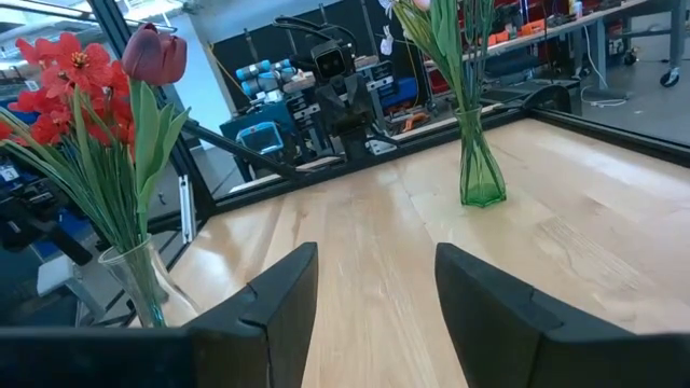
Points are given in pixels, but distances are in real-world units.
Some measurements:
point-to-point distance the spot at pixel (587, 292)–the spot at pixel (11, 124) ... 47 centimeters.
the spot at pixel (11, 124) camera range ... 24 centimeters.
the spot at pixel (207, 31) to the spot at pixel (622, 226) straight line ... 469 centimeters.
